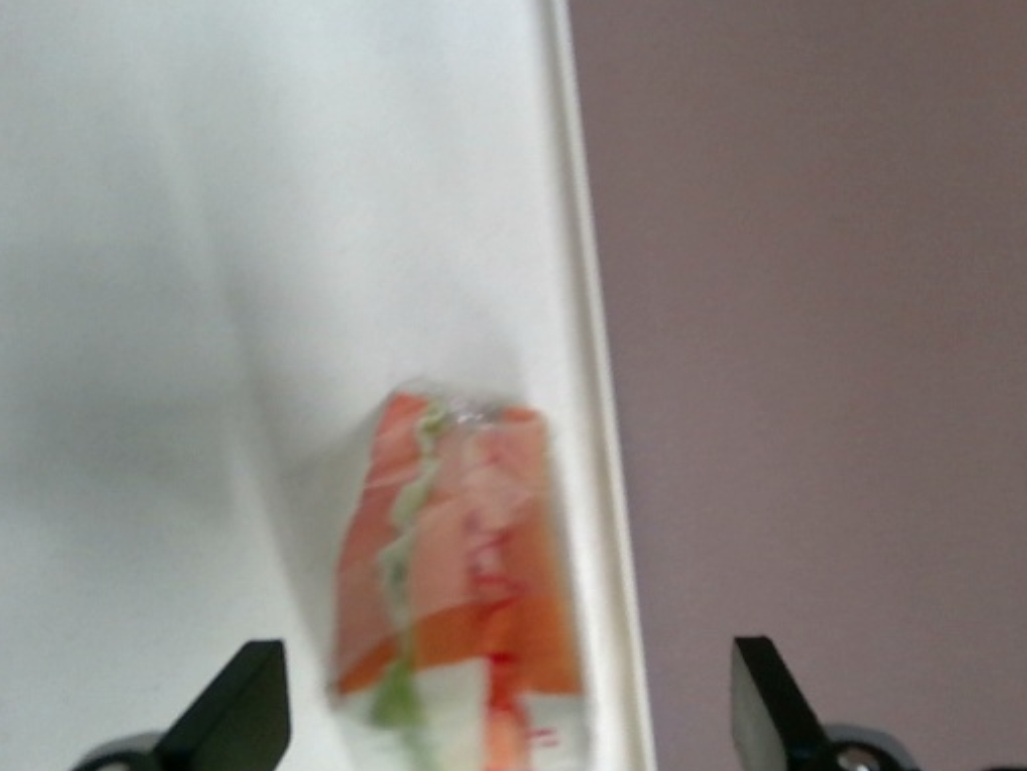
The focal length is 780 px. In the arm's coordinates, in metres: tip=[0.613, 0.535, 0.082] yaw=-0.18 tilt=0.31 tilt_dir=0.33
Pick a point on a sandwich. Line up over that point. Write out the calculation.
Sandwich: pixel (457, 604)
Where the gripper would land: (489, 607)
Offset right in the picture ~ -0.007 m
Offset up in the picture ~ 0.001 m
Picture right, in the arm's axes = (cos(yaw), sin(yaw)) = (cos(-0.18), sin(-0.18)) = (0.984, -0.179)
Picture up, in the arm's axes = (-sin(yaw), cos(yaw)) = (0.179, 0.984)
Move = offset right * picture right + offset up * picture up = -0.007 * (0.984, -0.179) + 0.001 * (0.179, 0.984) = (-0.007, 0.002) m
Target = tip + move = (0.613, 0.535) + (-0.007, 0.002) = (0.606, 0.537) m
Distance to move = sqrt((-0.007)**2 + 0.002**2) = 0.007 m
Lined up before moving (within 0.02 m)? 0.007 < 0.02, so yes
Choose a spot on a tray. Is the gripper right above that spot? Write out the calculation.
Tray: pixel (154, 297)
Where the gripper would land: (489, 607)
Offset right in the picture ~ -0.085 m
Offset up in the picture ~ 0.080 m
Picture right, in the arm's axes = (cos(yaw), sin(yaw)) = (cos(-0.18), sin(-0.18)) = (0.984, -0.179)
Picture up, in the arm's axes = (-sin(yaw), cos(yaw)) = (0.179, 0.984)
Move = offset right * picture right + offset up * picture up = -0.085 * (0.984, -0.179) + 0.080 * (0.179, 0.984) = (-0.069, 0.094) m
Target = tip + move = (0.613, 0.535) + (-0.069, 0.094) = (0.544, 0.629) m
Distance to move = sqrt((-0.069)**2 + 0.094**2) = 0.117 m
Lined up (within 0.02 m)? 0.117 >= 0.02, so no
